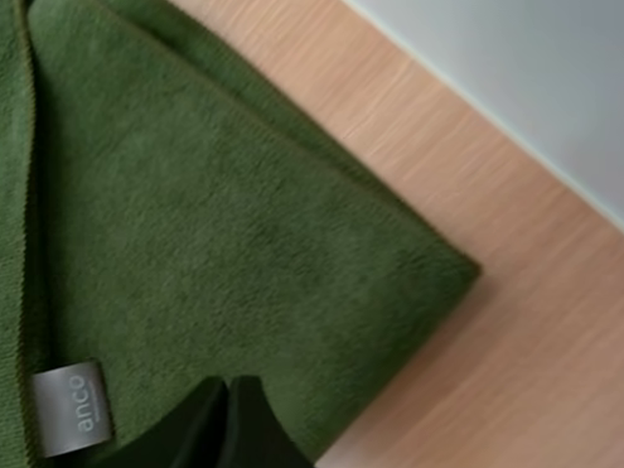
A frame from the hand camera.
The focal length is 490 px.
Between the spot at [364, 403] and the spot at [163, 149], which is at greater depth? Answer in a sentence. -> Of the spot at [364, 403] and the spot at [163, 149], the more remote from the camera is the spot at [163, 149].
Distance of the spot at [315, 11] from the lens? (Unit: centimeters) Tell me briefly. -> The spot at [315, 11] is at a depth of 20.7 cm.
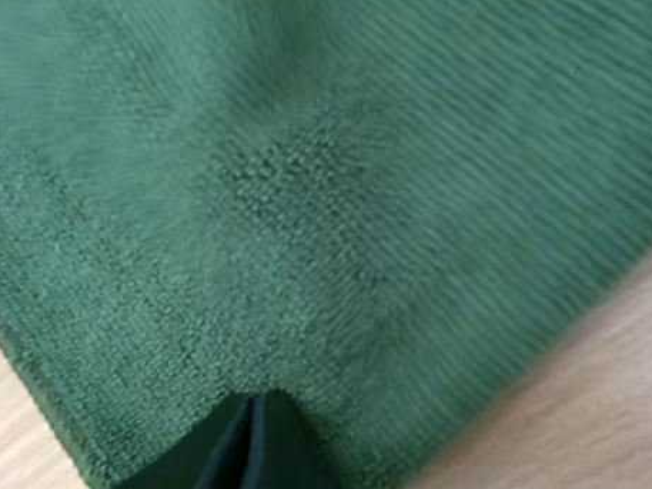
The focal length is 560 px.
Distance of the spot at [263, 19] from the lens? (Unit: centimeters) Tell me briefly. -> The spot at [263, 19] is at a depth of 11.4 cm.
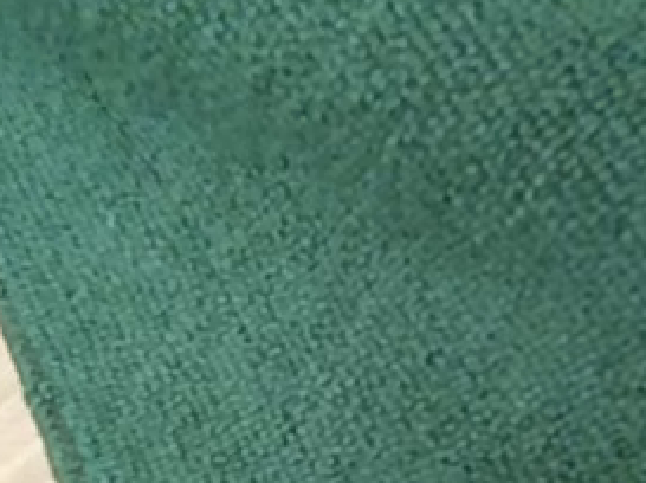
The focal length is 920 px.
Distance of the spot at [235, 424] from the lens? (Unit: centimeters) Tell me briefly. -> The spot at [235, 424] is at a depth of 12.8 cm.
